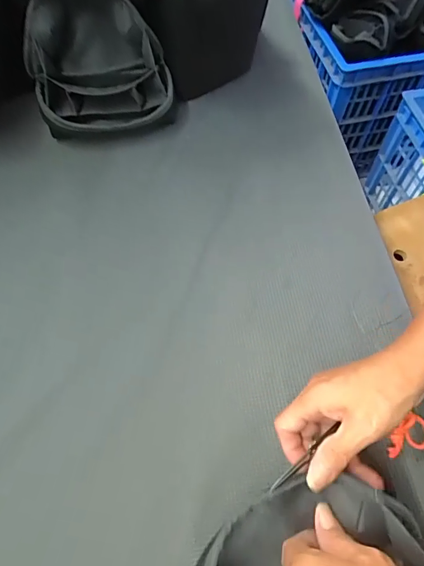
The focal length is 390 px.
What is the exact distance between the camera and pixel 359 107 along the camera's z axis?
46.78 inches

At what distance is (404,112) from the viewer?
39.29 inches

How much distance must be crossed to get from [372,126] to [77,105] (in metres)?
1.10

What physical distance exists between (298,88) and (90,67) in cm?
29.8

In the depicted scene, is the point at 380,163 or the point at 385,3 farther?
the point at 380,163

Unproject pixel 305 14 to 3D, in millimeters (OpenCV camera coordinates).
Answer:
(302, -863, 1221)

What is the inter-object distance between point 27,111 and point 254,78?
13.04 inches

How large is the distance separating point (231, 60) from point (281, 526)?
1.951ft

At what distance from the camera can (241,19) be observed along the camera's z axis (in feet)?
1.65

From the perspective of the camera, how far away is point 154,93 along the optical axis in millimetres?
513

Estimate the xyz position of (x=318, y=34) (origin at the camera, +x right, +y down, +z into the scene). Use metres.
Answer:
(0.333, -0.775, 1.185)

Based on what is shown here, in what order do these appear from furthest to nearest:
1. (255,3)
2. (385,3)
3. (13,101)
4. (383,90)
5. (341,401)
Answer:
(383,90) → (385,3) → (13,101) → (255,3) → (341,401)

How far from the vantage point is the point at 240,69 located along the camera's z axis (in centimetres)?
60.2

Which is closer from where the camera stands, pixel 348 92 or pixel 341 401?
pixel 341 401

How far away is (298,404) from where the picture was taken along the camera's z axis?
285 mm

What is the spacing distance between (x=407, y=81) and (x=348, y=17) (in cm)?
25.1

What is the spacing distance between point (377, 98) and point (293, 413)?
119.5 cm

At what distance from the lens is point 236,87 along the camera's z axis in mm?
563

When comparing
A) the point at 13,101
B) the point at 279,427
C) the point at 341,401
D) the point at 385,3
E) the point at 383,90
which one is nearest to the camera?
the point at 341,401

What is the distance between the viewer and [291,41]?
683 millimetres

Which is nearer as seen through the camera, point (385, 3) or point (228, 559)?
point (228, 559)

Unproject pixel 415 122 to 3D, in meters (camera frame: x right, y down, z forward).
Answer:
(0.519, -0.410, 0.966)

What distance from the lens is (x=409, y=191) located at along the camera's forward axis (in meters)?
1.09
